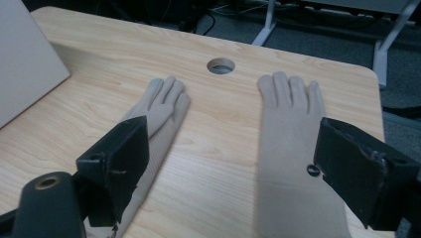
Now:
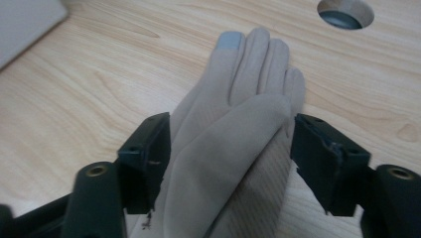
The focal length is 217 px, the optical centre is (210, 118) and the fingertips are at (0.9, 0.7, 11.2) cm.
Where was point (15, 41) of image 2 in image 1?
[41, 89]
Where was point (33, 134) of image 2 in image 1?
[50, 133]
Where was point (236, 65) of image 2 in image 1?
[155, 94]
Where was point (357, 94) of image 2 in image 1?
[216, 103]
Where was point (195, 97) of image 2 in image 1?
[133, 109]
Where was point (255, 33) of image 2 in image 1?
[168, 78]
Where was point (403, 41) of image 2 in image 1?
[245, 78]
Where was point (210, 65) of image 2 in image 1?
[144, 95]
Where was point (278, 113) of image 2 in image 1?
[168, 111]
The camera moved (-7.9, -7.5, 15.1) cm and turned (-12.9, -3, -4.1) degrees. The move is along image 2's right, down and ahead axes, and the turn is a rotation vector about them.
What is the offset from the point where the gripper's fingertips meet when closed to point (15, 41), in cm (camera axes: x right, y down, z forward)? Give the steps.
Same point in image 1: (41, 89)
Lens distortion: small
Corrected for the turn = (41, 89) rotated by (12.9, 3, 4.1) degrees = (53, 27)
Parallax in x = 53 - 15 = 38 px
Pixels from centre = 53 - 210 = -157 px
Depth = (focal length * move right - pixels from centre * move ahead) / parallax = (217 * (-7.9) - (-157) * 15.1) / 38 = (-1714.3 - (-2370.7)) / 38 = 656.4 / 38 = 17.3 cm
Right of the camera: about -15.7 cm
Down from the camera: about -6.3 cm
Offset = (right, down, depth) - fingertips = (-15.7, -6.3, 17.3) - (0.9, 0.7, 11.2) = (-16.6, -7.0, 6.1) cm
Between the fingers? no
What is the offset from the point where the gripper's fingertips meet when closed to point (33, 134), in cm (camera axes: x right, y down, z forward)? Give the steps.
Same point in image 1: (50, 133)
Lens distortion: small
Corrected for the turn = (50, 133) rotated by (12.9, 3, 4.1) degrees = (66, 73)
Parallax in y = 73 - 134 = -61 px
Pixels from centre = 73 - 118 = -45 px
Depth = (focal length * move down - pixels from centre * move ahead) / parallax = (217 * (-7.5) - (-45) * 15.1) / (-61) = (-1627.5 - (-679.5)) / (-61) = -948 / (-61) = 15.5 cm
Right of the camera: about -12.8 cm
Down from the camera: about 1.1 cm
Offset = (right, down, depth) - fingertips = (-12.8, 1.1, 15.5) - (0.9, 0.7, 11.2) = (-13.7, 0.4, 4.3) cm
Between the fingers? no
